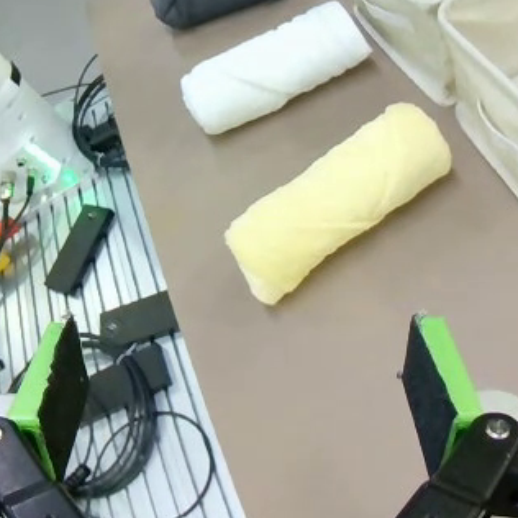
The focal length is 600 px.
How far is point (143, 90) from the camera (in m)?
0.835
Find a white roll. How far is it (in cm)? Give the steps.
Pixel: (248, 82)
Edges: (188, 111), (356, 29)
Size in the image = √((356 - 188)² + (111 - 29)²) = 187 px
Physical size ≈ 21.1 cm
Depth = focal length · physical size / size in the image = 600 · 21.1 / 187 = 67.7 cm
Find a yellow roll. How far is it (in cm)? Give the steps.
Pixel: (397, 153)
Edges: (243, 270), (434, 123)
Size in the image = √((434 - 243)² + (270 - 123)²) = 241 px
Physical size ≈ 21.7 cm
Depth = focal length · physical size / size in the image = 600 · 21.7 / 241 = 54.0 cm
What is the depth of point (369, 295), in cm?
52.4
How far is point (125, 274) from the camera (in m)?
0.855
